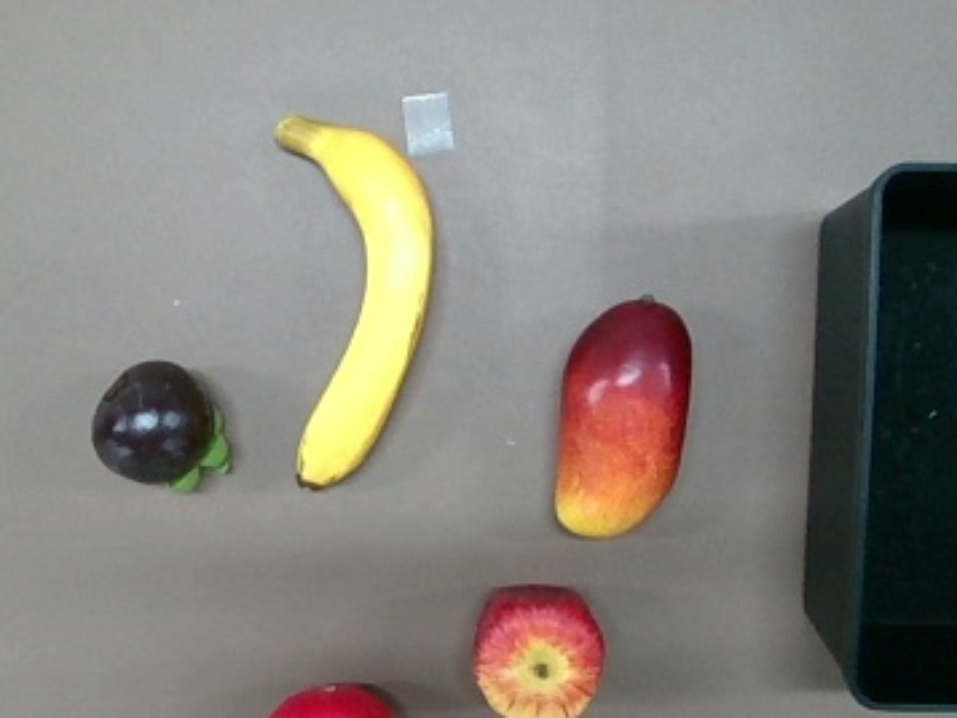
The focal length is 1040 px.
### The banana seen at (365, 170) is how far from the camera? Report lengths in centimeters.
51.4

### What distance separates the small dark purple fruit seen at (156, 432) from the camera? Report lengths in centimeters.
50.8

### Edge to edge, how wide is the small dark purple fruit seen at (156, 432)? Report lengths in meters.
0.059

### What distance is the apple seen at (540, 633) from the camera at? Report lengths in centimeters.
50.3

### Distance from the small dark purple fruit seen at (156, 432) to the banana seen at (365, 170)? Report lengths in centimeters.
16.5

